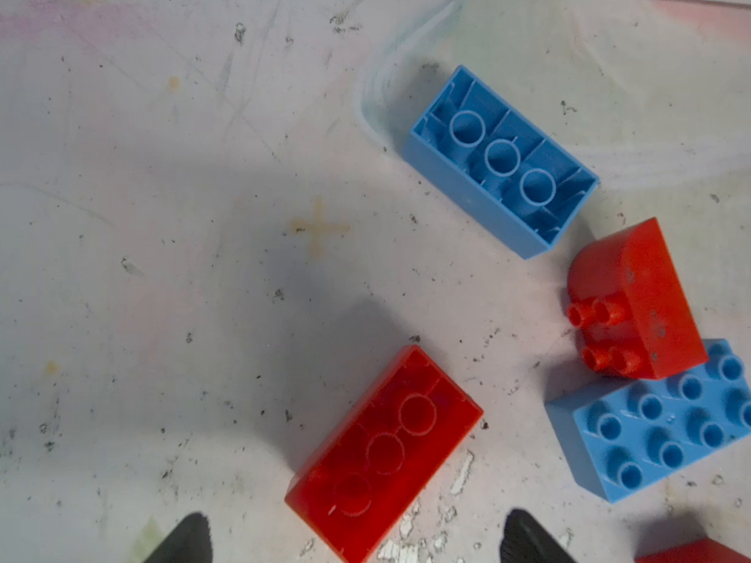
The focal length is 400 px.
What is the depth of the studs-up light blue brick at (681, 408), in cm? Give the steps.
Physical size ~ 6.8 cm
Endpoints: (567, 457), (746, 381)
Size in pixels = sqrt((746 - 567)**2 + (457 - 381)**2) = 194 px
Depth = focal length * physical size / size in pixels = 400 * 6.8 / 194 = 14.0 cm
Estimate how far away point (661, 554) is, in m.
0.15
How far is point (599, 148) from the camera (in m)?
0.17
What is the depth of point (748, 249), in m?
0.17
